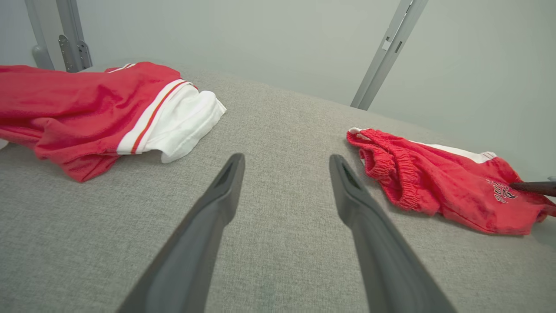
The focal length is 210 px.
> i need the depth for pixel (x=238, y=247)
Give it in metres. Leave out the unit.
0.173
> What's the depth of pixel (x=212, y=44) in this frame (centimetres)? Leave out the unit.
69.8
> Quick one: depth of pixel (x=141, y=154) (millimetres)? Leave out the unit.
213
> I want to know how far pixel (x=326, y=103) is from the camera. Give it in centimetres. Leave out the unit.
44.9
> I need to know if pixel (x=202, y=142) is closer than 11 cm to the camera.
No.
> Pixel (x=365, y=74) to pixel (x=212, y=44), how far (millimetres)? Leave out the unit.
522
